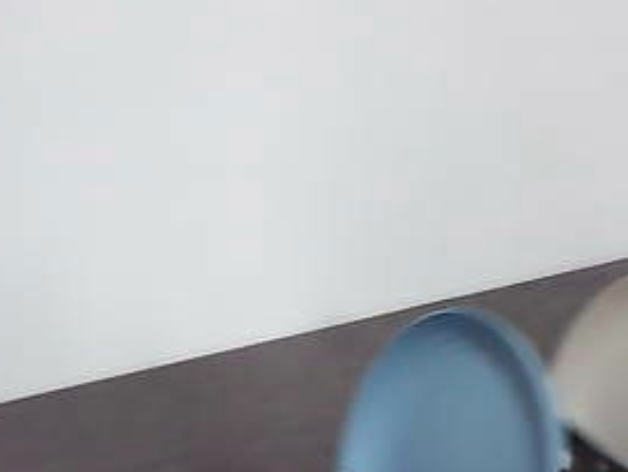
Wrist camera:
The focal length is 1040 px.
Depth reading at pixel 320,249 in millimetres? No need to be exact.
950
camera to pixel 406,136 distance pls
(in millimetres) No need to be exact.
936
Does pixel 288,192 lie beyond 400 millimeters of the camera?
Yes.
Depth of pixel 394,21 from the viewer in millimetres? No need to be exact.
893
Distance between pixel 320,249 and pixel 394,21 please
(in millimetres) No need to be exact.
210
Judge whether pixel 307,369 lies more than 1800 millimeters away from the camera.
No.
